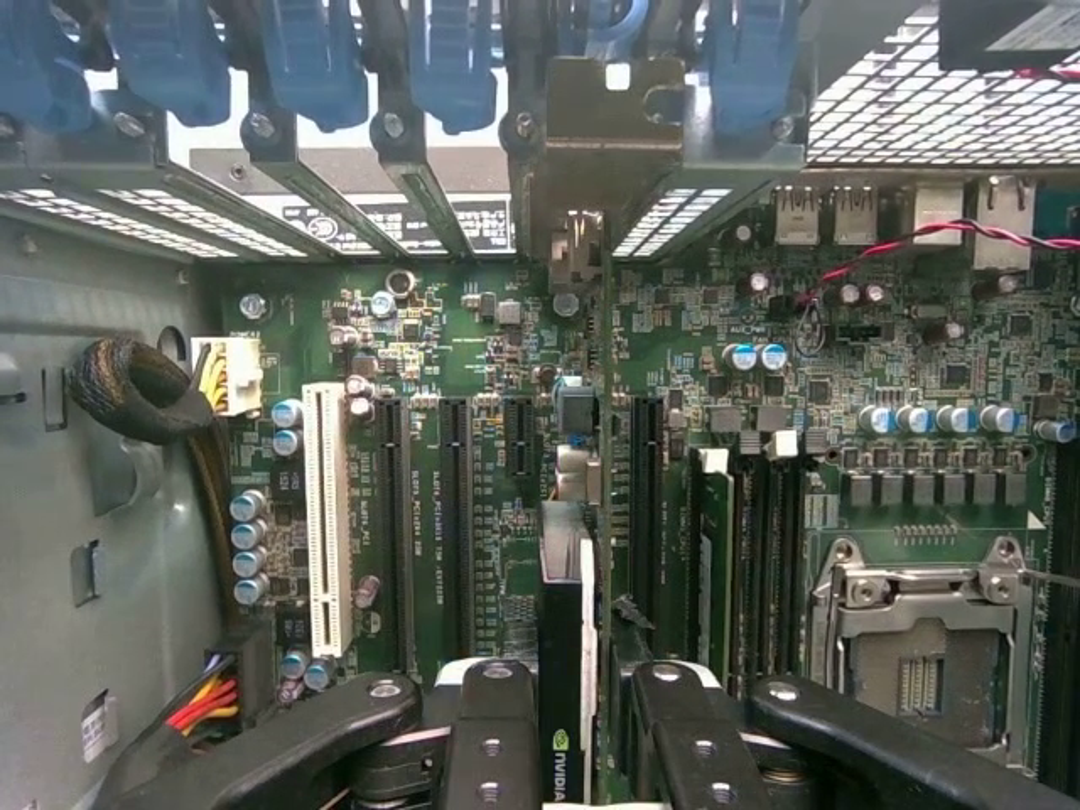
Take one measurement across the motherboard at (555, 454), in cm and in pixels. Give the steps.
Real size ~ 27.6 cm
Endpoints: (229, 422), (1054, 503)
Size in the image = sqrt((1054 - 229)**2 + (503 - 422)**2) = 829 px
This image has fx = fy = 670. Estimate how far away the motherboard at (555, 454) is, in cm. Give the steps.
Distance from the camera = focal length * real size / size in the image = 670 * 27.6 / 829 = 22.3 cm
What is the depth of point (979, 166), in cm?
17.7
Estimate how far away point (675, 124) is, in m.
0.103
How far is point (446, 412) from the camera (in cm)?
21.6
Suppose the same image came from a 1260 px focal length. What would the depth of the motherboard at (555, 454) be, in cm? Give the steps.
Distance from the camera = focal length * real size / size in the image = 1260 * 27.6 / 829 = 41.9 cm
